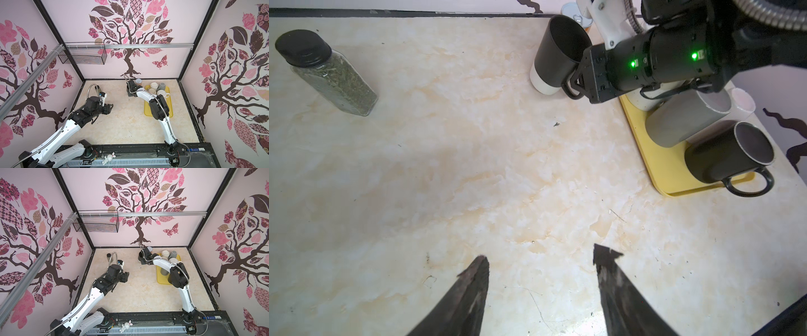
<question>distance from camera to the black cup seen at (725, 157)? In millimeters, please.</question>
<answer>331mm</answer>
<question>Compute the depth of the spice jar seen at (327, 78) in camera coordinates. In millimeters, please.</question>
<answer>237mm</answer>
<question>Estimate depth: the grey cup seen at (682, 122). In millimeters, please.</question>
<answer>342mm</answer>
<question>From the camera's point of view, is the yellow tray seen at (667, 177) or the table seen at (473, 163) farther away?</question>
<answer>the yellow tray</answer>
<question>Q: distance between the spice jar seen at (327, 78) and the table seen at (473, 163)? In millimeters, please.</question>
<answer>202mm</answer>
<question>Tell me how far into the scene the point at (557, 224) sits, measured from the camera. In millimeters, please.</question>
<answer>305mm</answer>
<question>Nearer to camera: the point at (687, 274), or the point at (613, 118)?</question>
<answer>the point at (687, 274)</answer>
